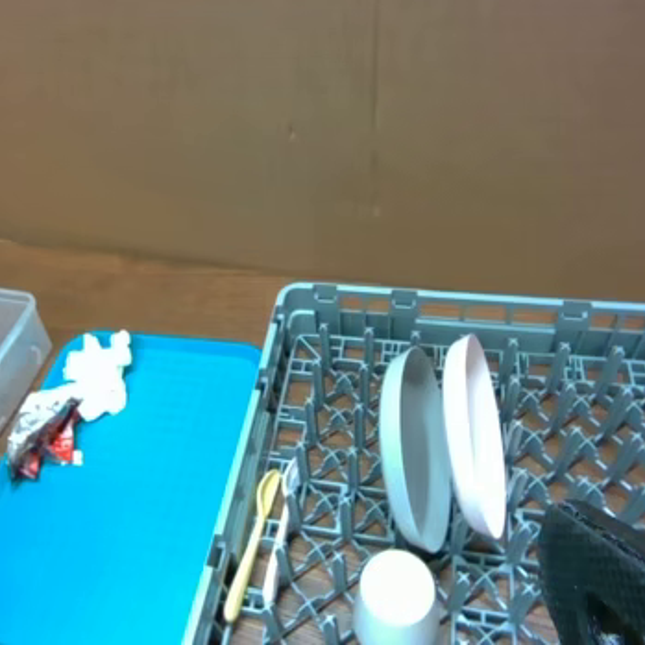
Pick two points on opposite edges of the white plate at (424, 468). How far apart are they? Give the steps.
True size ≈ 16.8 cm
Edge pixels: (402, 354), (424, 549)
Size in pixels = √((424 − 402)² + (549 − 354)²) = 196 px
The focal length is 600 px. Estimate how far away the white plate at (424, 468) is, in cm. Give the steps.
Distance = focal length × true size / size in pixels = 600 × 16.8 / 196 = 51.4 cm
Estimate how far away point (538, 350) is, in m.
0.710
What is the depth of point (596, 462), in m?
0.630
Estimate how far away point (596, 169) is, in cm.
64.4
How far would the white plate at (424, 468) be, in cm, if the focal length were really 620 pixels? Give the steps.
Distance = focal length × true size / size in pixels = 620 × 16.8 / 196 = 53.1 cm
